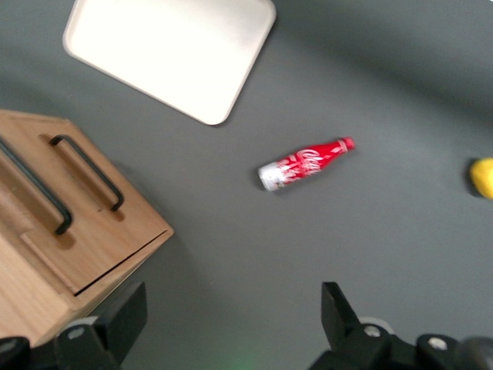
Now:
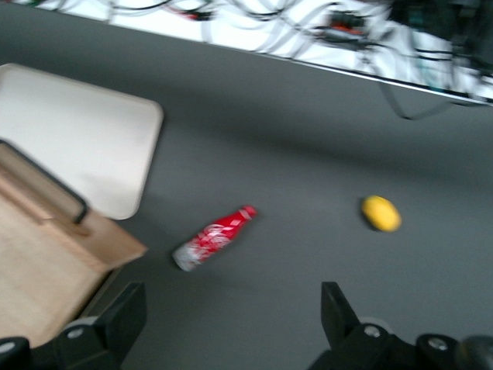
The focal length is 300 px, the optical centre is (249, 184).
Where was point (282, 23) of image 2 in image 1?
out of view
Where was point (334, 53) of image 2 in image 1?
out of view
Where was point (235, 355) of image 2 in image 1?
[293, 284]
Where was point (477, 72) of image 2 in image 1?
out of view
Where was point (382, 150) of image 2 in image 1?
out of view
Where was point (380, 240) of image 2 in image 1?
[480, 208]
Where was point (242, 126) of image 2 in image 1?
[361, 48]
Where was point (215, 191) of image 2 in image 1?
[313, 115]
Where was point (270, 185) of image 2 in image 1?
[374, 121]
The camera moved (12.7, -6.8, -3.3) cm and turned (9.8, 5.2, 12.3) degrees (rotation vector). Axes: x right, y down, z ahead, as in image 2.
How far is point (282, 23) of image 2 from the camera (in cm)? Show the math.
In image 1: out of view, so can't triangulate
Depth by eye: about 66.6 cm
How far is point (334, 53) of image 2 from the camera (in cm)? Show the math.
In image 1: out of view, so can't triangulate
Depth by eye: about 66.9 cm
